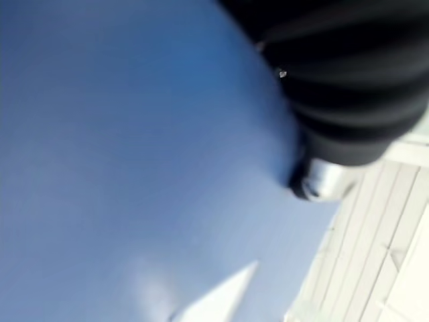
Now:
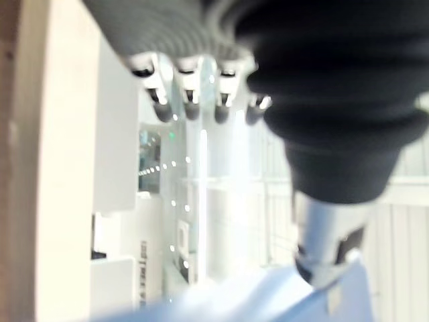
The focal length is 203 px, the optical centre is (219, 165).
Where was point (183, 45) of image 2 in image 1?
moved
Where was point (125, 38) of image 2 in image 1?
moved
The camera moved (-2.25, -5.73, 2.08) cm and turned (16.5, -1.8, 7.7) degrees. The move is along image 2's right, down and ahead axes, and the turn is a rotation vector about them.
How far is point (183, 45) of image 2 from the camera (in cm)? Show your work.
Match in image 1: it moved, so can't triangulate
Depth by eye ≈ 7.5 cm
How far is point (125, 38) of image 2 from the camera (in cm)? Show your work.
Match in image 1: it moved, so can't triangulate
Depth by eye ≈ 7.3 cm
